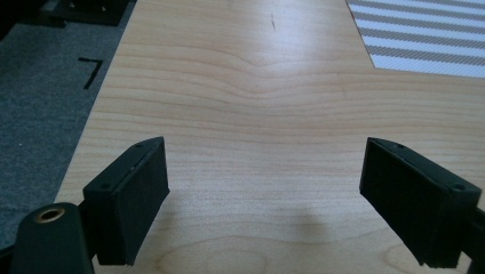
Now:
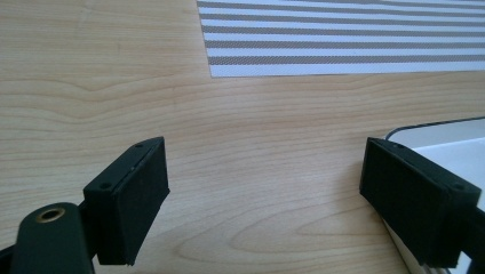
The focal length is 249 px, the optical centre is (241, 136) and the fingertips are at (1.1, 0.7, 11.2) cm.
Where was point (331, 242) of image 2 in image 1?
out of view
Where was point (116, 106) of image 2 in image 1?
[284, 86]
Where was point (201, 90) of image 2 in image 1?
[367, 80]
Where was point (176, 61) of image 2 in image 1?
[334, 45]
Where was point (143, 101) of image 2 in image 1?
[311, 83]
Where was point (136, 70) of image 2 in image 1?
[296, 50]
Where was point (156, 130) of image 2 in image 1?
[331, 117]
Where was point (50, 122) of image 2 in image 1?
[225, 93]
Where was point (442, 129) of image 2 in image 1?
out of view
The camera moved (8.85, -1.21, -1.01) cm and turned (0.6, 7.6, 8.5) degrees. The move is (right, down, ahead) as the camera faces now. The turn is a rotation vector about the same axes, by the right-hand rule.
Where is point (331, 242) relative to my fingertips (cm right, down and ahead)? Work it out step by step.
Same point in image 1: out of view, so can't triangulate
Depth by eye: about 14.1 cm
Right of the camera = (x - centre x) * depth / focal length = (331 - 241) * 14.1 / 249 = 5.1 cm
Down from the camera = (y - centre y) * depth / focal length = (242 - 136) * 14.1 / 249 = 6.0 cm
Offset = (right, down, depth) - fingertips = (5.1, 6.0, 14.1) - (1.1, 0.7, 11.2) = (4.0, 5.3, 2.9) cm
Would the fingertips close on that exact spot? no
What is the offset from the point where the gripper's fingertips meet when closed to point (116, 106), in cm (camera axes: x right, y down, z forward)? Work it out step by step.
Same point in image 1: (284, 86)
Lens distortion: small
Without the rotation = (284, 86) rotated by (-0.6, -7.6, -8.5) degrees = (243, 86)
Disparity in x = 243 - 116 = 127 px
Pixels from centre = 243 - 241 = 2 px
Depth = (focal length * move right - pixels from centre * move ahead) / disparity = (249 * 8.85 - 2 * (-1.01)) / 127 = (2203.65 - (-2.02)) / 127 = 2205.67 / 127 = 17.4 cm
Right of the camera = (x - centre x) * depth / focal length = (116 - 241) * 17.4 / 249 = -8.7 cm
Down from the camera = (y - centre y) * depth / focal length = (106 - 136) * 17.4 / 249 = -2.1 cm
Offset = (right, down, depth) - fingertips = (-8.7, -2.1, 17.4) - (1.1, 0.7, 11.2) = (-9.8, -2.8, 6.2) cm
Would the fingertips close on that exact spot? no
